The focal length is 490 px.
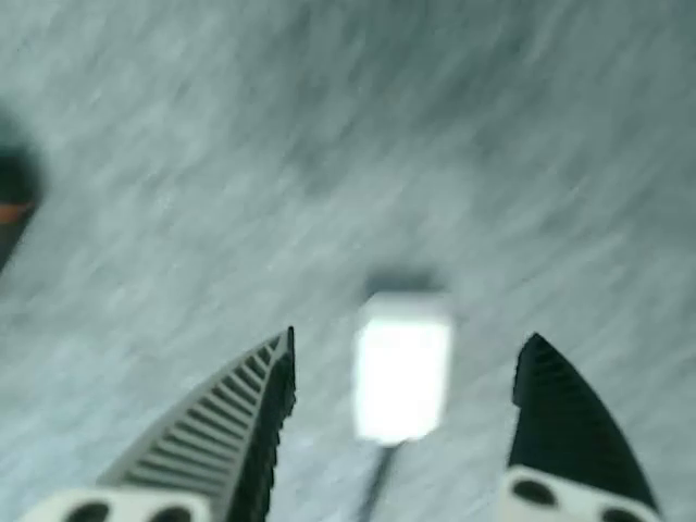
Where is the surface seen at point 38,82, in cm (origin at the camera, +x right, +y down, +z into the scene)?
(-10.8, -6.3, 17.2)

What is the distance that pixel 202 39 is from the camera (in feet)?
0.535

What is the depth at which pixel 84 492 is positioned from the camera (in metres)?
0.073

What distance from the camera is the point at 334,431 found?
0.213m

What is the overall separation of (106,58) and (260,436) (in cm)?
14.3

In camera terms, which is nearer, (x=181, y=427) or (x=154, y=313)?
(x=181, y=427)

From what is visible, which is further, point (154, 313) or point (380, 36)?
point (154, 313)

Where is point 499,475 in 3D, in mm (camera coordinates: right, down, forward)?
(66, 92, 213)

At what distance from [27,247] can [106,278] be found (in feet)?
0.107

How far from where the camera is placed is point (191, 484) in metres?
0.078

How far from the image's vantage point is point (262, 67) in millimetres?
164

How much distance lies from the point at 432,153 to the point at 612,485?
4.64 inches

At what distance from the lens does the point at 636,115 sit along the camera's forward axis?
0.526 feet

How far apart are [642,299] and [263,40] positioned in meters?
0.163

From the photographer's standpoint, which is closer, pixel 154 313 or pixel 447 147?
pixel 447 147

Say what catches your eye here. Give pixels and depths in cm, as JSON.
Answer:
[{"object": "blurred white block", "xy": [402, 364], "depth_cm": 17.8}]

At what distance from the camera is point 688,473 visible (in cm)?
20.5

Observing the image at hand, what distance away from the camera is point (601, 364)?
19.2cm
